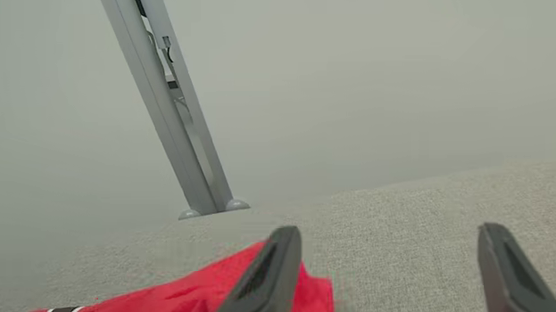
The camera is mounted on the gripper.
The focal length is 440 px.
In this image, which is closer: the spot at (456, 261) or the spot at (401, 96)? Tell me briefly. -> Pretty sure it's the spot at (456, 261).
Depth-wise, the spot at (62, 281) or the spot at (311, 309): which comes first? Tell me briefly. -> It's the spot at (311, 309).
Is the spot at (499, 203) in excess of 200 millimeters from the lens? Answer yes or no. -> Yes
